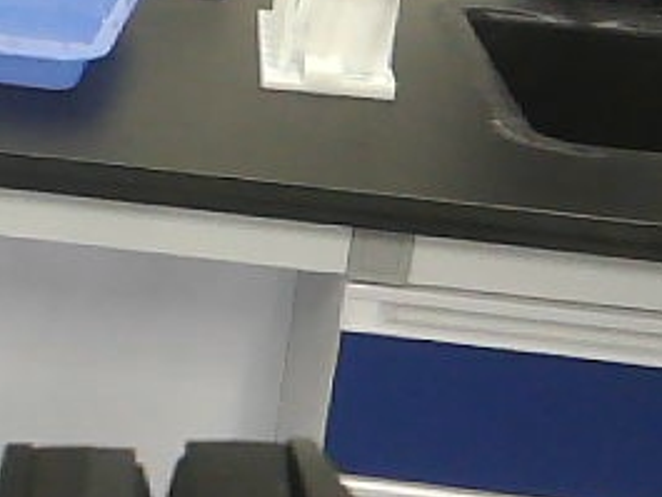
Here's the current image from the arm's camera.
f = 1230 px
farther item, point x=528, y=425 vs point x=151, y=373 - Point x=151, y=373
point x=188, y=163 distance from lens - 752 mm
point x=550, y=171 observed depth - 823 mm
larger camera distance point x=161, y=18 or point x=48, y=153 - Point x=161, y=18
